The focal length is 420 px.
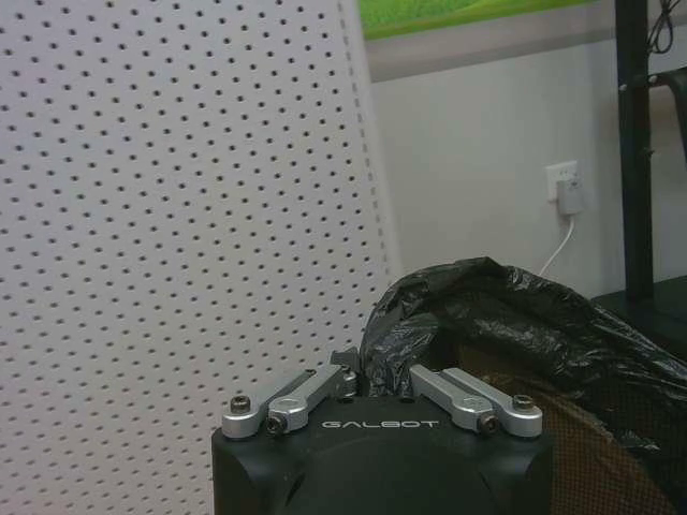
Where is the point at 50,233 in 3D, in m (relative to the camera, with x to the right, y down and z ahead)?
(-0.249, -0.026, 0.359)

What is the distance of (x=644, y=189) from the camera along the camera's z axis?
2.986ft

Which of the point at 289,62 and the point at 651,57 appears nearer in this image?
the point at 289,62

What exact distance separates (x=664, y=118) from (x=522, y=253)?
48.2 cm

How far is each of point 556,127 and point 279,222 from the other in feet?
2.776

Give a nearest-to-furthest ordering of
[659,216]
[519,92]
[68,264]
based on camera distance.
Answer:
[68,264] → [519,92] → [659,216]

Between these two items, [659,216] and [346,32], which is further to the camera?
[659,216]

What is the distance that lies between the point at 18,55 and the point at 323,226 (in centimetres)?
27.8

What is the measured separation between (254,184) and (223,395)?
212 mm

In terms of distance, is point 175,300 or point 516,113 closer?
point 175,300

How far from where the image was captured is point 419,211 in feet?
3.147

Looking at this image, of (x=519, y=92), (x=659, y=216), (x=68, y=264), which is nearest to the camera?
(x=68, y=264)

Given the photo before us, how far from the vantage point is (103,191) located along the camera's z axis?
36.2cm

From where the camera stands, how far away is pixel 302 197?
0.410 metres

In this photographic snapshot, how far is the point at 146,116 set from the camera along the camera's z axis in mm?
359

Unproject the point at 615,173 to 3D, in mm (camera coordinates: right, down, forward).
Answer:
(670, -222, 1029)

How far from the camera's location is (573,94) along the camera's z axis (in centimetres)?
96.7

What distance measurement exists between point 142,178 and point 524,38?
899 millimetres

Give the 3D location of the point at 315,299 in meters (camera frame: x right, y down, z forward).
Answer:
(-0.028, 0.036, 0.422)

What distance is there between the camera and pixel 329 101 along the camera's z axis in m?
0.399

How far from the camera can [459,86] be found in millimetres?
916

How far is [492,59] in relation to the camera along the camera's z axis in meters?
0.916

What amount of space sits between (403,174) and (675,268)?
803 mm
